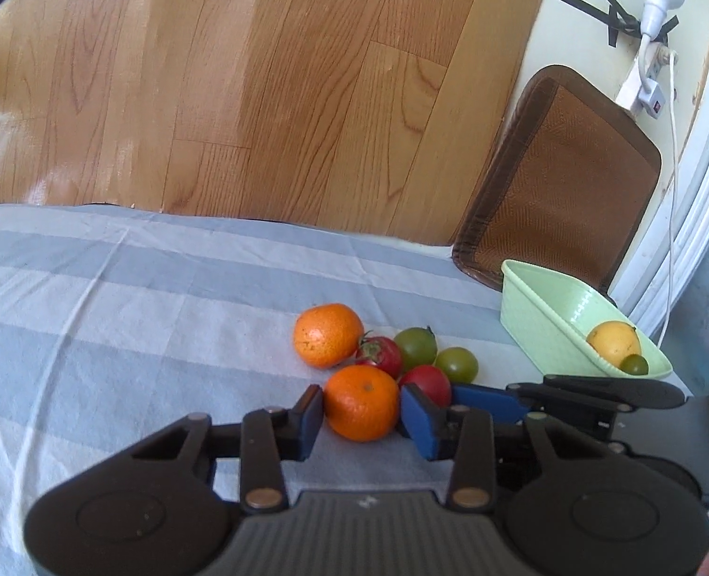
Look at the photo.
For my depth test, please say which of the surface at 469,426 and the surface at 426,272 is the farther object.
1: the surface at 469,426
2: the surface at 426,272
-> 2
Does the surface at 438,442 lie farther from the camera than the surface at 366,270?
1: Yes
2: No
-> 2
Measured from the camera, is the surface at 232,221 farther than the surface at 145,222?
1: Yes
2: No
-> 1
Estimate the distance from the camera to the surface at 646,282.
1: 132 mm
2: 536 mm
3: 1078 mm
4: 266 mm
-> 2
